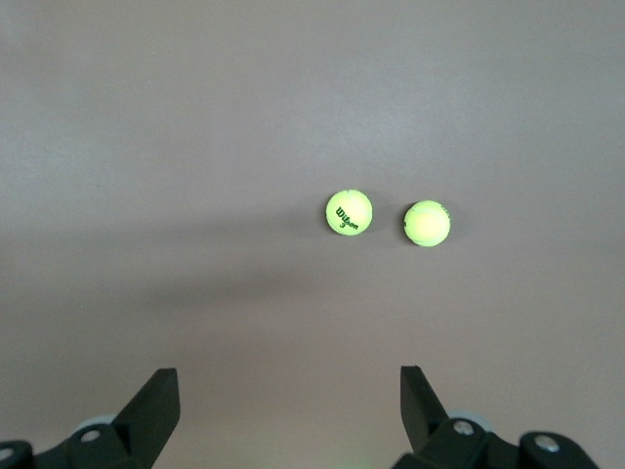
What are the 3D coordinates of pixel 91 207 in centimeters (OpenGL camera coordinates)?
(-35.2, 4.5, -59.1)

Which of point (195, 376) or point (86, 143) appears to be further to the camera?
point (195, 376)

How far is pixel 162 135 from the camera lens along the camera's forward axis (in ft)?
1.87

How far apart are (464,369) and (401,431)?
0.15 m

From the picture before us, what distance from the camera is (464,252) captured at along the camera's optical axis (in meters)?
0.60

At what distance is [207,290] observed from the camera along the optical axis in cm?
61.4

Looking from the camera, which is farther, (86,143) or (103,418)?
(103,418)

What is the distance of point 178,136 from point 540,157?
1.813 ft

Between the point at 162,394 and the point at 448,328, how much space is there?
1.870ft

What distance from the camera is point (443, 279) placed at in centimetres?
60.8

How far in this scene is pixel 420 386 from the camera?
0.420ft

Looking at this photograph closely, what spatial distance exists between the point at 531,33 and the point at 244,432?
783 millimetres

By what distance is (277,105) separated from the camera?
22.12 inches

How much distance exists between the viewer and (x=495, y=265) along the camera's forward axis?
603 millimetres

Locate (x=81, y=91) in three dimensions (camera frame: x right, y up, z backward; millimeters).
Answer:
(-349, 217, -560)

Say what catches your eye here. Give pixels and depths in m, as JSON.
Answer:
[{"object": "logo ball", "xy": [348, 211], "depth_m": 0.528}, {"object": "plain ball", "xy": [427, 223], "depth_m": 0.535}]

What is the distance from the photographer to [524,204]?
1.920 feet
